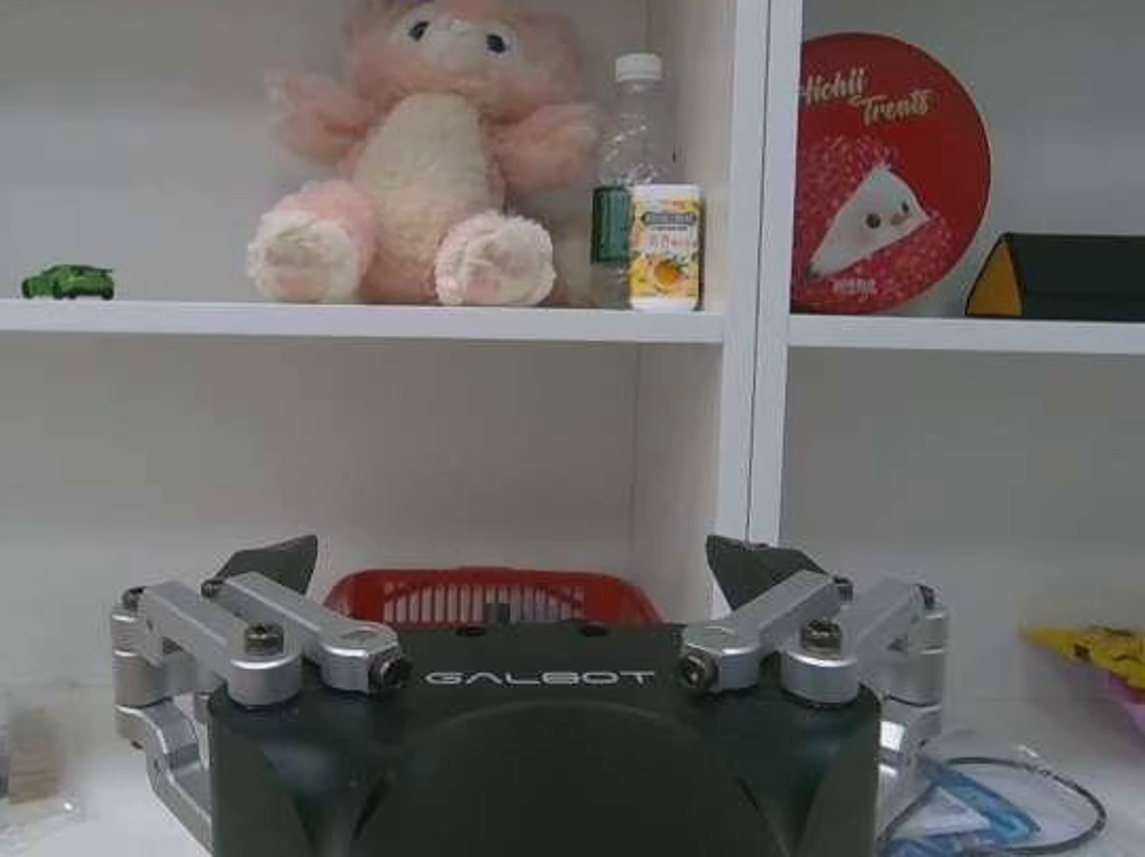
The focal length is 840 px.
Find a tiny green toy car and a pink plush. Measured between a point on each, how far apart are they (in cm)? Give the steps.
Tiny green toy car: at (66, 280), depth ~ 56.9 cm
Pink plush: at (456, 115), depth ~ 60.0 cm
Difference in the image plane ~ 29.3 cm
Depth difference = 60.0 - 56.9 = 3.1 cm
Distance = sqrt(difference in the image plane**2 + depth difference**2) = sqrt(29.3**2 + 3.1**2) = 29.5 cm
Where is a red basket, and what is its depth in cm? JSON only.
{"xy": [428, 597], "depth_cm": 72.8}
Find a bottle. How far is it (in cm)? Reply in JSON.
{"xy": [633, 149], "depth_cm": 58.2}
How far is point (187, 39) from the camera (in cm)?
70.8
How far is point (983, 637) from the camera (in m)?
0.753
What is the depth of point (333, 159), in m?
0.620
